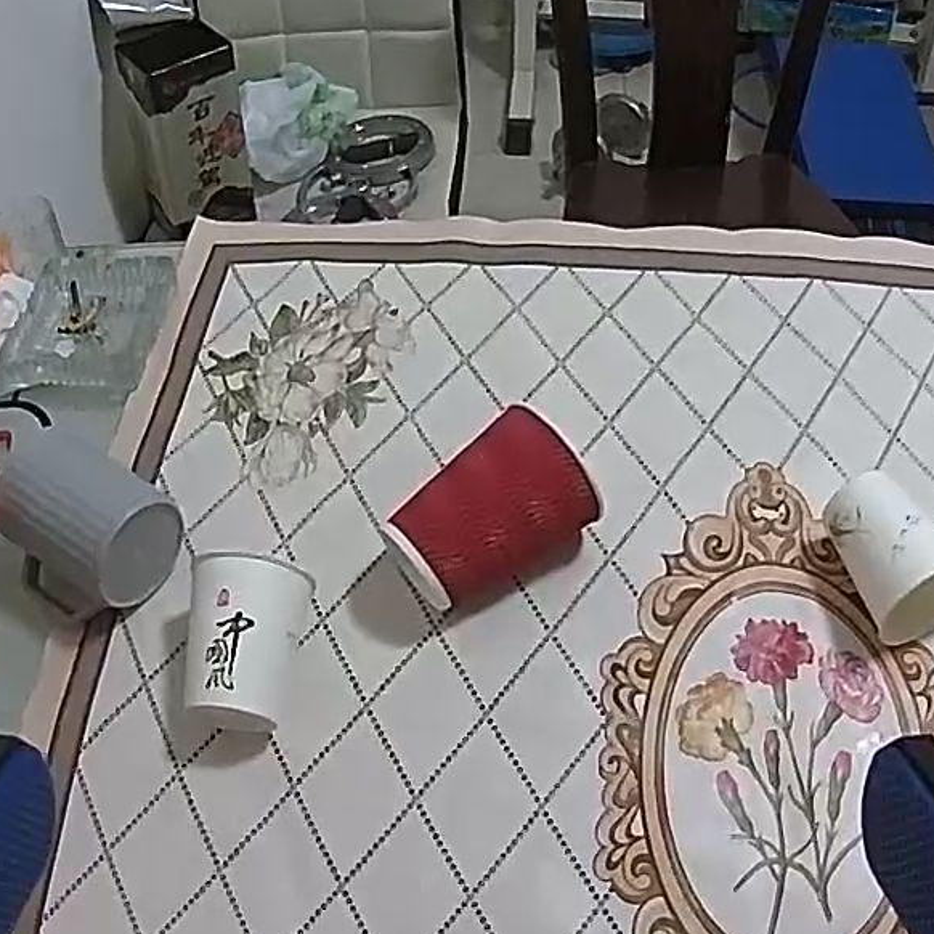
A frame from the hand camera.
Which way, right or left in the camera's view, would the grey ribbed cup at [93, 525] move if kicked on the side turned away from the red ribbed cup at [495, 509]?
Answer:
right
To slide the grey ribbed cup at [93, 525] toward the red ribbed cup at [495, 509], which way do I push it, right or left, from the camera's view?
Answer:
right
